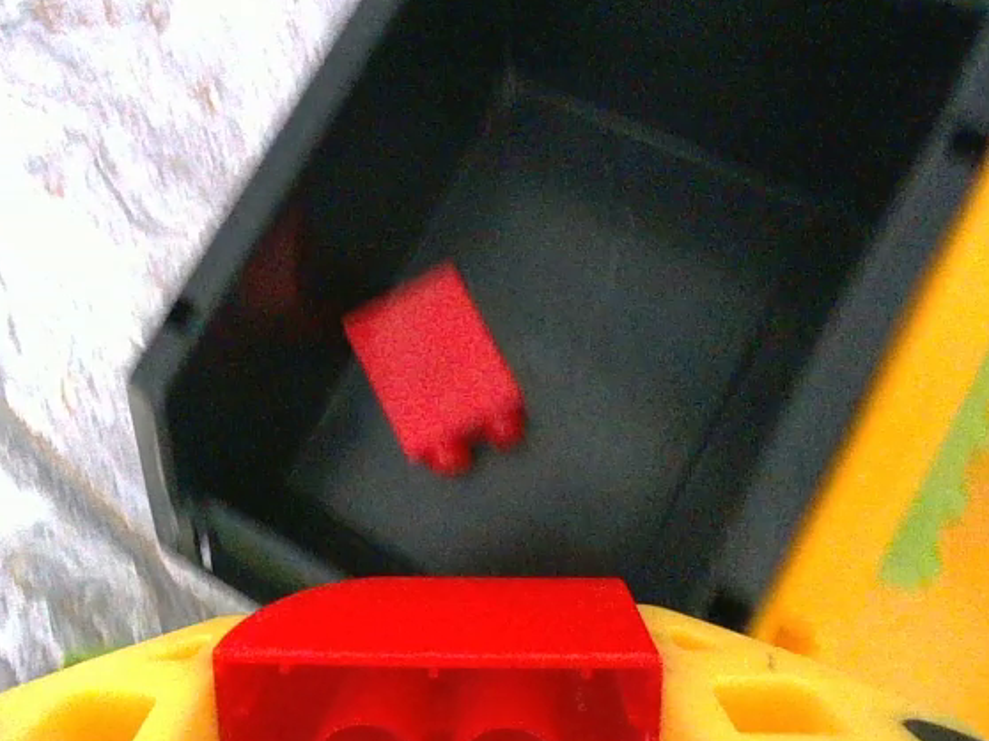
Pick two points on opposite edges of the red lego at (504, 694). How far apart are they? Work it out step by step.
Physical size: about 4.6 cm
Endpoints: (215, 694), (661, 694)
Apparent size = 661 - 215 = 446 px
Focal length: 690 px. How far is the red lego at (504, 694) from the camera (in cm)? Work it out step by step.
Distance = focal length * physical size / apparent size = 690 * 4.6 / 446 = 7.1 cm
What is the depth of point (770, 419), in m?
0.182
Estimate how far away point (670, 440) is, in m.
0.188
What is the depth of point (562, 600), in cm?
8.5
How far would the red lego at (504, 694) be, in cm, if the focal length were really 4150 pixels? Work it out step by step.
Distance = focal length * physical size / apparent size = 4150 * 4.6 / 446 = 42.8 cm
